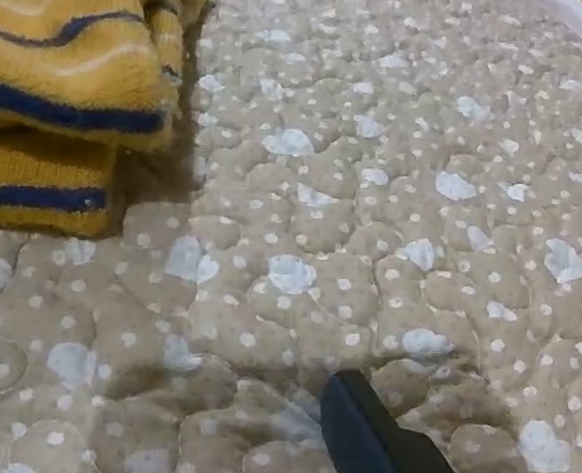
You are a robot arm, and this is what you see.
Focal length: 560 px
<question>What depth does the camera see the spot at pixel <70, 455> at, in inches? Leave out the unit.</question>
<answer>4.0</answer>
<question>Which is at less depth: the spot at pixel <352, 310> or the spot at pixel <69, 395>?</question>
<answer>spot at pixel <69, 395></answer>
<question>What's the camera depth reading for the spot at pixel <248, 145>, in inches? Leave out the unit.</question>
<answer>7.6</answer>
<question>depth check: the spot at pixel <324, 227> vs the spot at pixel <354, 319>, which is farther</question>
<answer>spot at pixel <324, 227></answer>
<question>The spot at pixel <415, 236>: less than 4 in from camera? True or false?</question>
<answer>false</answer>
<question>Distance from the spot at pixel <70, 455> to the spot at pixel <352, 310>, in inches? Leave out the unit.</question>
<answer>3.1</answer>
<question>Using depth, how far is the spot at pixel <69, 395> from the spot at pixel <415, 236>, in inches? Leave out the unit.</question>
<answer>4.4</answer>
